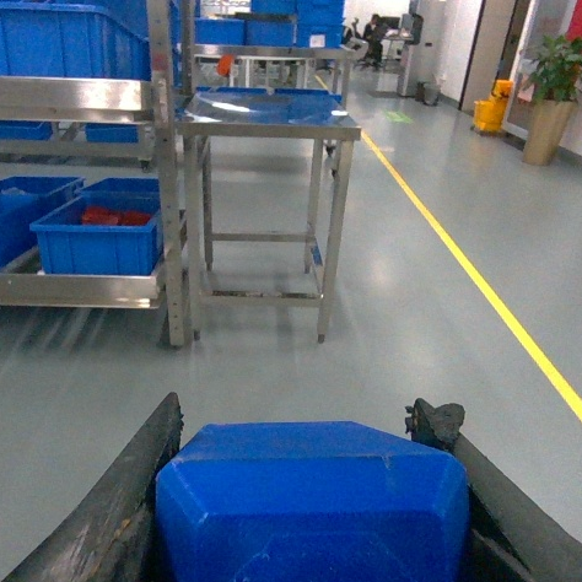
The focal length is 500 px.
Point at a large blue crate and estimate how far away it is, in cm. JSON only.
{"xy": [265, 504], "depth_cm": 6.3}
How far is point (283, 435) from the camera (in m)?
0.080
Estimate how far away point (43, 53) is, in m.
1.203
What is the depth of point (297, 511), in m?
0.062
